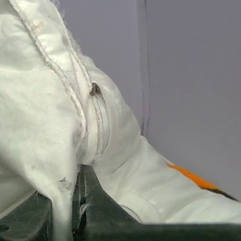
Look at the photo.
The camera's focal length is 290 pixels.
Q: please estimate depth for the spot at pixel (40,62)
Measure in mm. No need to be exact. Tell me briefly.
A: Close to 154 mm.
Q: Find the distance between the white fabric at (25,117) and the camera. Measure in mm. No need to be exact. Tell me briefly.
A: It's 138 mm away.
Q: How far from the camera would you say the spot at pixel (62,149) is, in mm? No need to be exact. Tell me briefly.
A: That's 127 mm.
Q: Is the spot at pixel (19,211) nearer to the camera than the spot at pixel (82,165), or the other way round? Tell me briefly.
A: The spot at pixel (19,211), it seems.
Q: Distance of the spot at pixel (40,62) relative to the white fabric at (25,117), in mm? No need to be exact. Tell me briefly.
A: That's roughly 34 mm.
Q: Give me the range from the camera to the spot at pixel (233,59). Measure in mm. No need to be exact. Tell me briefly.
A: Roughly 648 mm.
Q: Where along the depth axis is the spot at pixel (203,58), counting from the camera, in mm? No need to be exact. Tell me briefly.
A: It's 713 mm away.
